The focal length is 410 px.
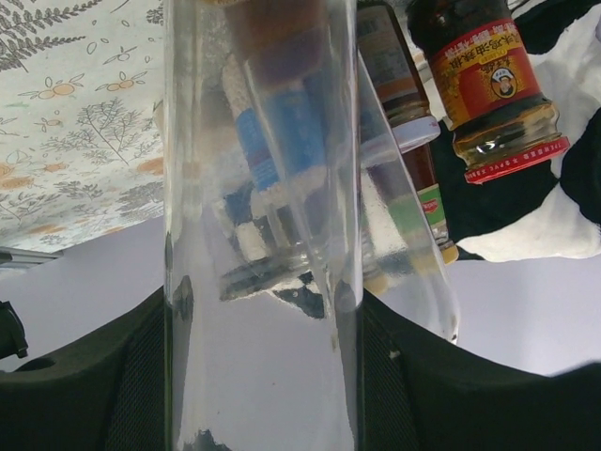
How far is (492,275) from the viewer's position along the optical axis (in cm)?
78.9

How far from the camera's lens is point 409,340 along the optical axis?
87 mm

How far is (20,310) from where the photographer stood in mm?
775

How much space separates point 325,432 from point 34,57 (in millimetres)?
207

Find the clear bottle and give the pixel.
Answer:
(262, 235)

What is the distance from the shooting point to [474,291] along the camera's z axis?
33.48 inches

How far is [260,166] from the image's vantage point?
100 mm

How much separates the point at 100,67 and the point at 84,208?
0.333 meters

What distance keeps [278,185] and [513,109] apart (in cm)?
23.0

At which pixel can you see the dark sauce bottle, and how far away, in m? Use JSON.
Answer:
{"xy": [487, 85], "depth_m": 0.271}

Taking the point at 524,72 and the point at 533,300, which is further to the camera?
the point at 533,300

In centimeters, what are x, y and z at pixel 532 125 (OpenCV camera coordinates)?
(14.9, -6.4, 26.9)

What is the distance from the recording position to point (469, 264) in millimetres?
837

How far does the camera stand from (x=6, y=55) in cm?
17.6

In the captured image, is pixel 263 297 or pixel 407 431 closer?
pixel 407 431

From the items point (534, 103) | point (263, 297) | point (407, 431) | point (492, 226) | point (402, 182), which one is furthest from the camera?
point (492, 226)

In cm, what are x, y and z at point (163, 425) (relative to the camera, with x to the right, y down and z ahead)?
(-3.4, 5.0, 9.8)

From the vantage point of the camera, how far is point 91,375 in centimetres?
6.0
